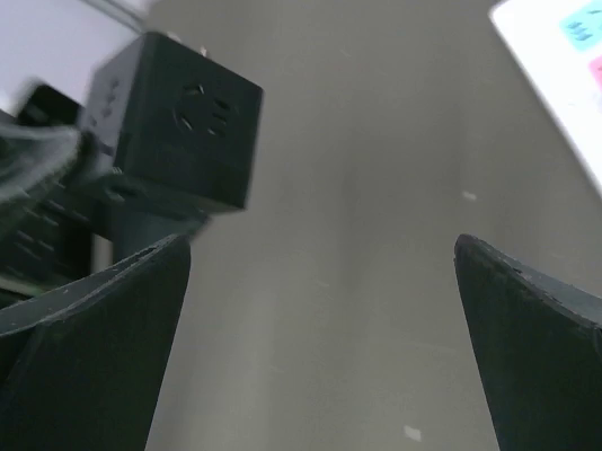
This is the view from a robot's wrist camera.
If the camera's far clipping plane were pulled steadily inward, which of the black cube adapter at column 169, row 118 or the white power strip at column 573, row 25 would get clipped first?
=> the white power strip
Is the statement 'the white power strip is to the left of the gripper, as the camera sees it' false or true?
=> false
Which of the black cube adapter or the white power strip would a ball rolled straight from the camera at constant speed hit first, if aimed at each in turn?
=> the black cube adapter
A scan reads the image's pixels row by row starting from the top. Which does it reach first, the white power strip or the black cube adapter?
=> the white power strip
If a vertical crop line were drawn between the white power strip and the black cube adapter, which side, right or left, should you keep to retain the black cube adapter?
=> left
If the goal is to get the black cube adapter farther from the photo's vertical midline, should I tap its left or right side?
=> right
